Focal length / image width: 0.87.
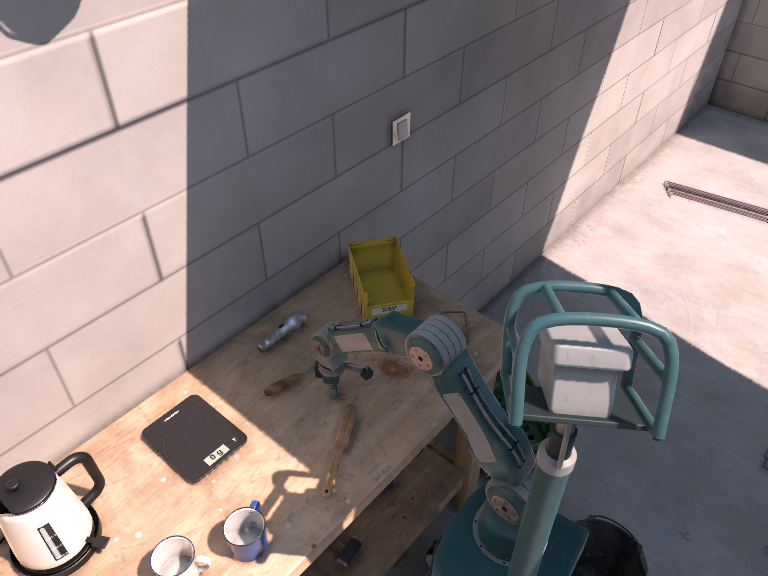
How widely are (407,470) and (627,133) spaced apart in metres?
2.477

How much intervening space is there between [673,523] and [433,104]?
1719 millimetres

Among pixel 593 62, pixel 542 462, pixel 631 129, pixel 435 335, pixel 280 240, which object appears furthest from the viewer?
pixel 631 129

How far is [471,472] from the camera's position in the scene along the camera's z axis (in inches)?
90.58

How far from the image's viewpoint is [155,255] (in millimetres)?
1565

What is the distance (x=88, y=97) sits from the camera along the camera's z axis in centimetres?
127.0

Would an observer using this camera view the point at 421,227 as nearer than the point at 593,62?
Yes

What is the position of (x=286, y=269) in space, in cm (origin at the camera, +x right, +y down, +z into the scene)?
(-28.4, -5.4, 196.7)

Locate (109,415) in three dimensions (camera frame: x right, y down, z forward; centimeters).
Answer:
(-68.4, 31.8, 168.0)

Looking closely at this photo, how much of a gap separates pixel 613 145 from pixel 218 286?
2.695 meters

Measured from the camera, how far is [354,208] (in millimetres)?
2093

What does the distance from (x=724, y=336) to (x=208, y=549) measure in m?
2.621

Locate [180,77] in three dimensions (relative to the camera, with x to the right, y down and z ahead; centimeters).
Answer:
(-42.4, -43.8, 140.4)

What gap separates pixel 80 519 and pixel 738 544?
2.168 metres

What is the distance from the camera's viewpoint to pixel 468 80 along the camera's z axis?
7.450 feet

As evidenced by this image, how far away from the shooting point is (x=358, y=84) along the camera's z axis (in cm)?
184.7

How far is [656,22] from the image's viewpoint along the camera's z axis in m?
3.384

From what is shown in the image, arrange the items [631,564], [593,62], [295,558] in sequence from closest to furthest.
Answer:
1. [295,558]
2. [631,564]
3. [593,62]

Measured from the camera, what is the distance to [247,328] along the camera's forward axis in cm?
194.9

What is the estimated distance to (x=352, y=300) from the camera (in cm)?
203.3

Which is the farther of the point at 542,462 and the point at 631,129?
the point at 631,129

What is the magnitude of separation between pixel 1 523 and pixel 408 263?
1.570m
